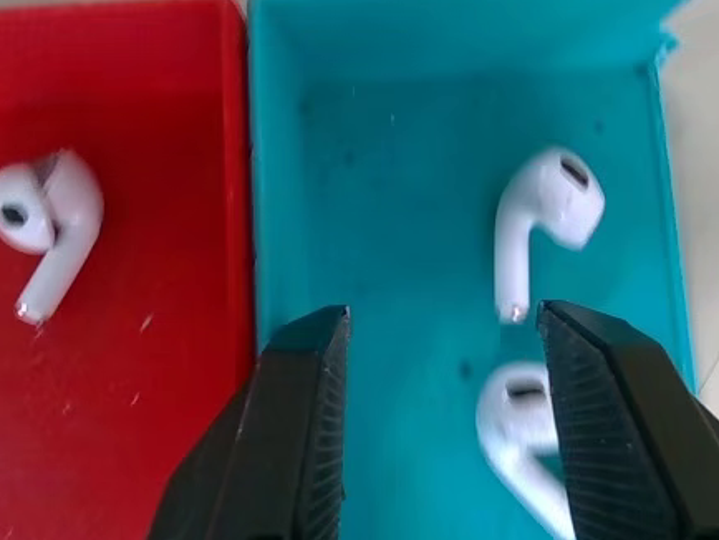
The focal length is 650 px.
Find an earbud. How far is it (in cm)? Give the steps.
Pixel: (43, 204)
Edges: (32, 164), (69, 287)
Apparent span = sqrt((69 - 32)**2 + (287 - 164)**2) = 128 px
True span ~ 3.0 cm
Distance from the camera = focal length * true span / apparent span = 650 * 3.0 / 128 = 15.2 cm
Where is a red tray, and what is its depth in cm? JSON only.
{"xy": [47, 436], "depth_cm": 14.7}
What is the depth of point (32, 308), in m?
0.14
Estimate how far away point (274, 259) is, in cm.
12.0
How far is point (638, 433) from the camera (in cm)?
6.5
